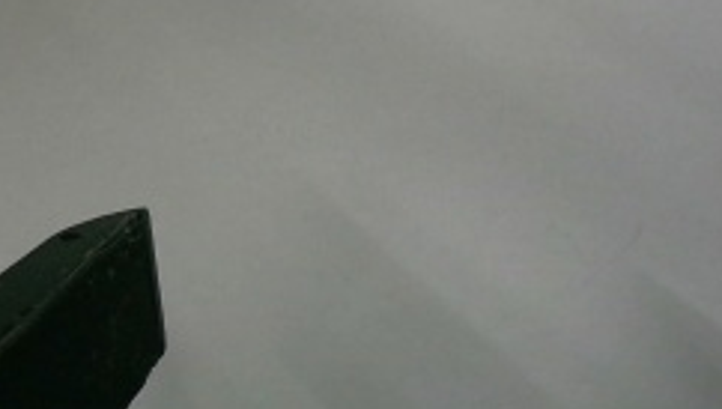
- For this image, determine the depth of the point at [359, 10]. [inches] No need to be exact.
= 6
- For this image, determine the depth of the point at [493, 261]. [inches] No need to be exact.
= 5
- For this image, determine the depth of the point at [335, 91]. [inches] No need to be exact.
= 6
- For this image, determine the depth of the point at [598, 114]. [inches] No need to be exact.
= 5
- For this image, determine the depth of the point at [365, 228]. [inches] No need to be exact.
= 5
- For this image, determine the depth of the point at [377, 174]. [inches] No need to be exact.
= 5
